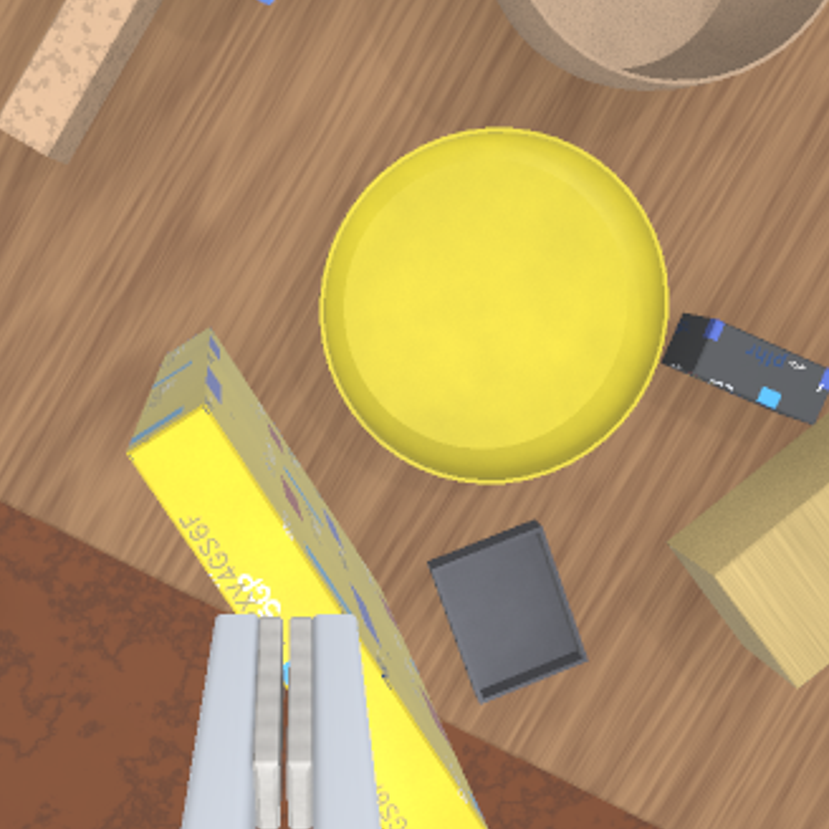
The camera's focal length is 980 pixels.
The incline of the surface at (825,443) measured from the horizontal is 90 degrees.
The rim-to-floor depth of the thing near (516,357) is 1.4 centimetres.
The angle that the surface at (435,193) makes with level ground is 0 degrees.
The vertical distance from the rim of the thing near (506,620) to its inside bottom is 0.8 centimetres.
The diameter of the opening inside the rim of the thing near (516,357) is 14.0 centimetres.
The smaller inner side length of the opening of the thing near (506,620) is 4.7 centimetres.
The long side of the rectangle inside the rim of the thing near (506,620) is 6.1 centimetres.
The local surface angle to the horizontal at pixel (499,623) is 0 degrees.
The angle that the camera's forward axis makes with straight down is 16 degrees.
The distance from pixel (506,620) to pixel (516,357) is 11.5 centimetres.
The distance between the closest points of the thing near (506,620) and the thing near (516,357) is 2.5 centimetres.
